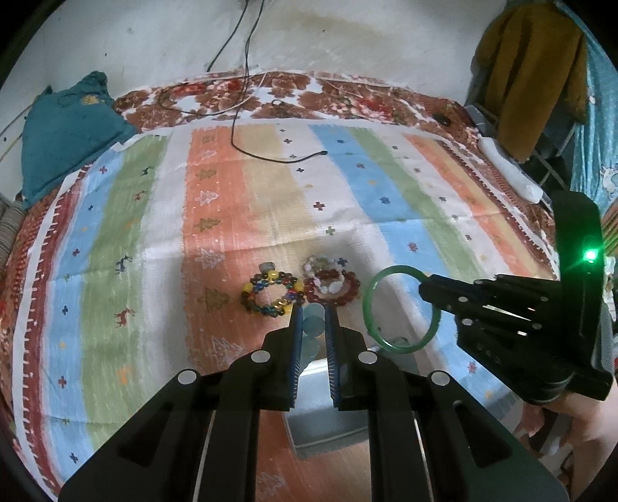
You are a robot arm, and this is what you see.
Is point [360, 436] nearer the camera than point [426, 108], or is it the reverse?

Point [360, 436].

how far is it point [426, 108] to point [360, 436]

1.194 meters.

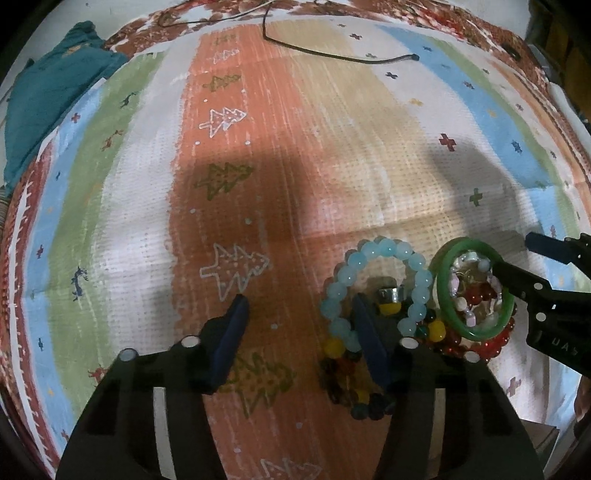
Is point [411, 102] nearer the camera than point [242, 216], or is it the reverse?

Point [242, 216].

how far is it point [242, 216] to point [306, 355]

0.091 meters.

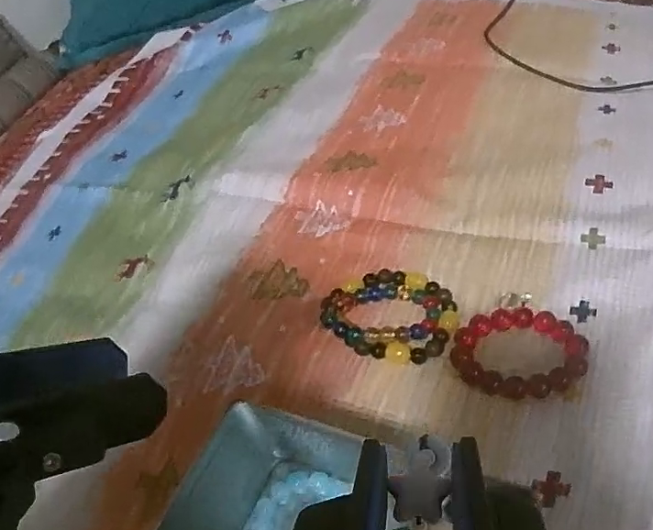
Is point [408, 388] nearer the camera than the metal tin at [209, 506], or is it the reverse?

The metal tin at [209, 506].

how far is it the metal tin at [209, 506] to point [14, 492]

0.156 meters.

